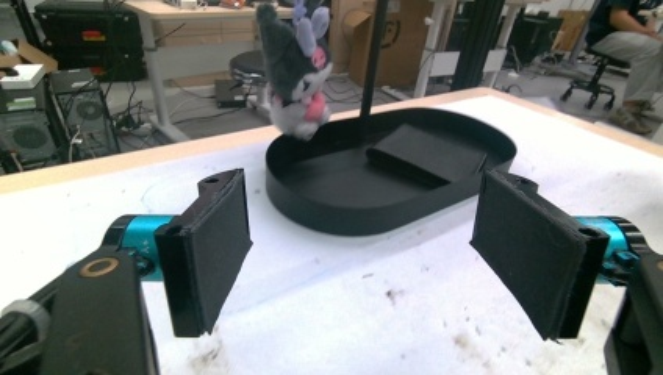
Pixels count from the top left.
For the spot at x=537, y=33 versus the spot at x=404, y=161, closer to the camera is the spot at x=404, y=161.
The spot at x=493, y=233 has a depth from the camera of ten centimetres.
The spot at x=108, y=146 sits one hundred forty-one centimetres from the camera.
